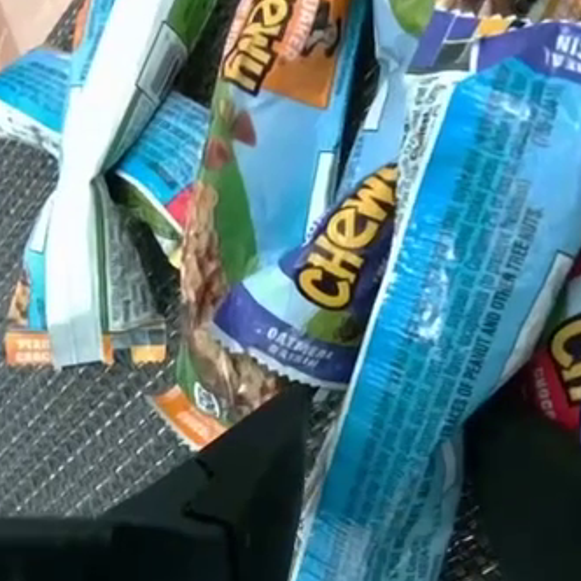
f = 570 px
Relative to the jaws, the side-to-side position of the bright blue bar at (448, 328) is 0.6cm to the right.
